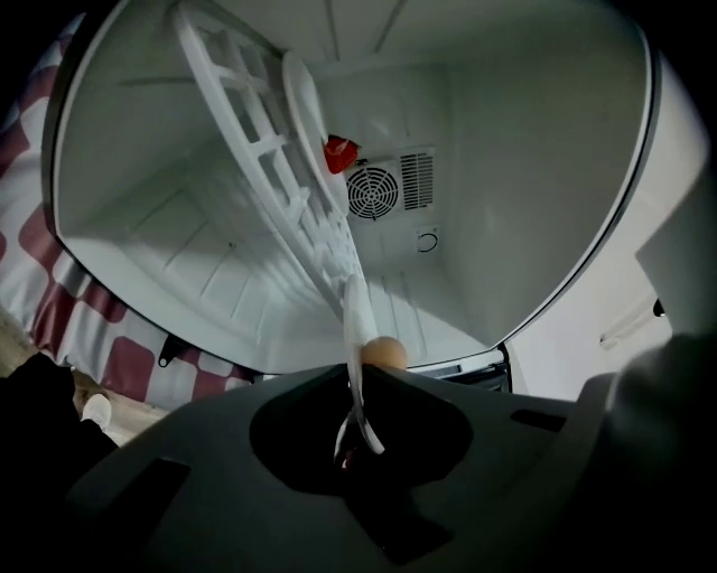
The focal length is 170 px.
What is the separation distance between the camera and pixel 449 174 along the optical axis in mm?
211

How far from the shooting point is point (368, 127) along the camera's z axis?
0.536 feet

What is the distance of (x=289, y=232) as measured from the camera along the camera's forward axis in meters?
0.07

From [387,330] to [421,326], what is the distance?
6.0cm

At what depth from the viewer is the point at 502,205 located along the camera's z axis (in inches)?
5.53

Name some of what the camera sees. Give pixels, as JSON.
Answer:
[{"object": "white grid shelf", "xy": [270, 167]}]

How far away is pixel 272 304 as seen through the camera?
1.126 ft

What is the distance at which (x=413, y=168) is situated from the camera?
207 mm

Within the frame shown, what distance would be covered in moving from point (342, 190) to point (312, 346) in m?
0.27

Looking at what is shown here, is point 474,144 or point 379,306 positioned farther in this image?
point 379,306

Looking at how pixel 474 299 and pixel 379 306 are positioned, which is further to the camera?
pixel 379 306

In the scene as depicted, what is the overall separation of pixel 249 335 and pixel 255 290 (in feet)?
0.29

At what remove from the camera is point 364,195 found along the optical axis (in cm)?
22.7

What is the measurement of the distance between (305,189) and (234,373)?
0.35 metres

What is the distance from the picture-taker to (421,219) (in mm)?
275

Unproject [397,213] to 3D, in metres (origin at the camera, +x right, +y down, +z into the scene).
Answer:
(0.064, -0.118, 0.263)

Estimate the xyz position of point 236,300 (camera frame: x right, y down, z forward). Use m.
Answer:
(-0.206, 0.027, 0.252)

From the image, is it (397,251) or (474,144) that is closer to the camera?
(474,144)
